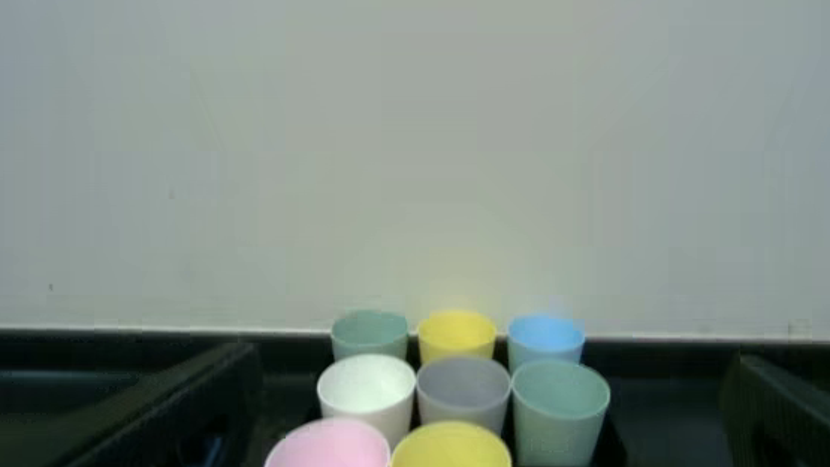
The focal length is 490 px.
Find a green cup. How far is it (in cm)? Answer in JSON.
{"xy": [368, 333], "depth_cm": 48.1}
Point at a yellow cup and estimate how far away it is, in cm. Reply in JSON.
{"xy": [452, 455], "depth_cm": 33.0}
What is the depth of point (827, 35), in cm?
45.6
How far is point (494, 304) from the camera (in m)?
0.522
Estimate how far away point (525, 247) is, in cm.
50.6
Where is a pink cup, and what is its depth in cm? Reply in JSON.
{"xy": [325, 463], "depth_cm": 32.3}
